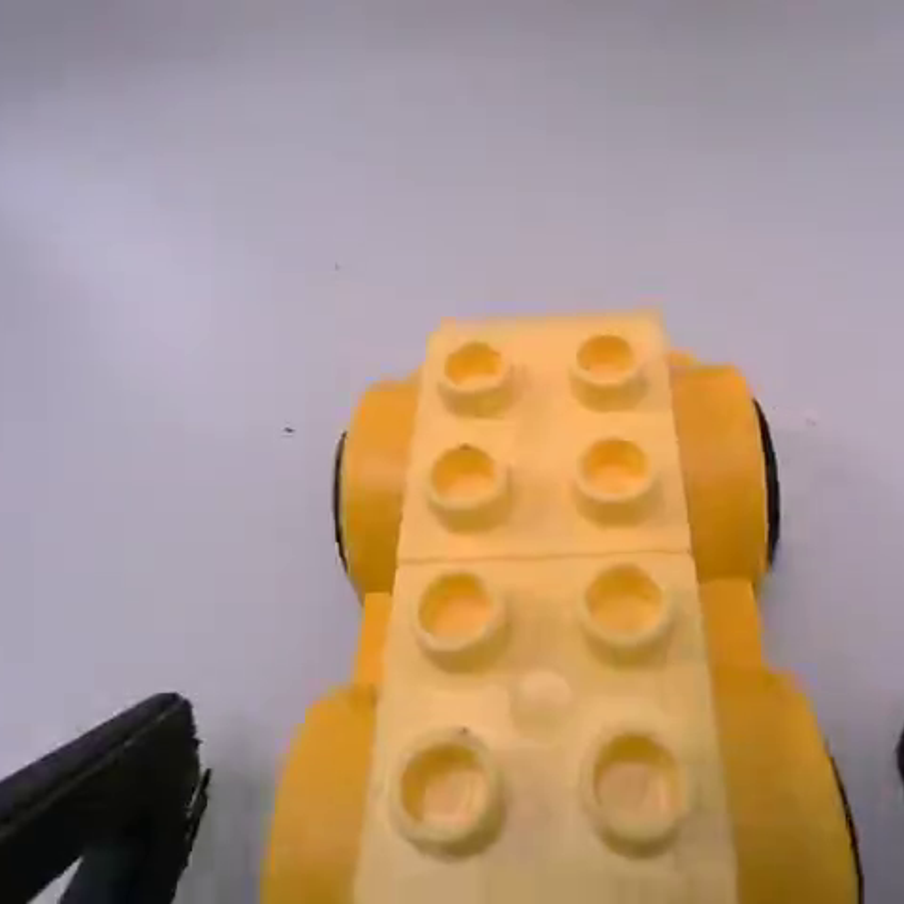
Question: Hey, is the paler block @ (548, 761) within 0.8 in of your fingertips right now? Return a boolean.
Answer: false

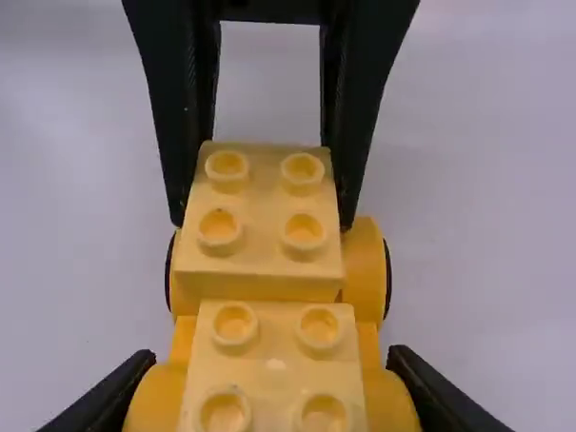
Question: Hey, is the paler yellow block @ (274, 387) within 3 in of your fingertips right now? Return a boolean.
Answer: true

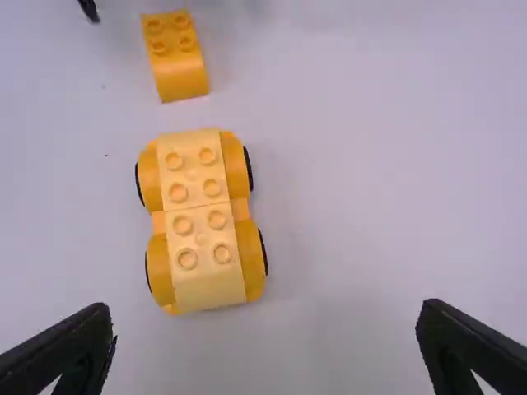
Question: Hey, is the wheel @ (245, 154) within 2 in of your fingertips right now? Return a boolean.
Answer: false

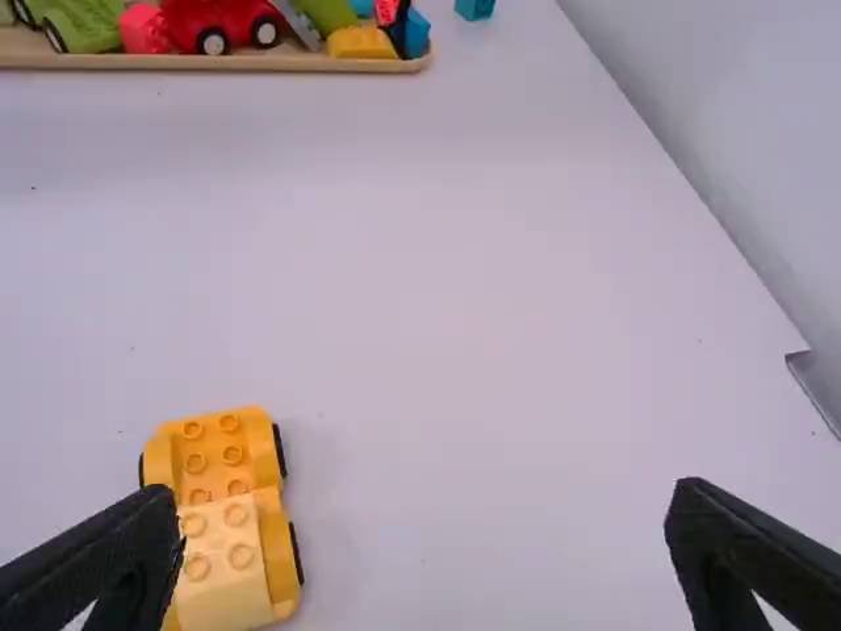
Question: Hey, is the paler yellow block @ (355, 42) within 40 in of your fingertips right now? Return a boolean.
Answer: true

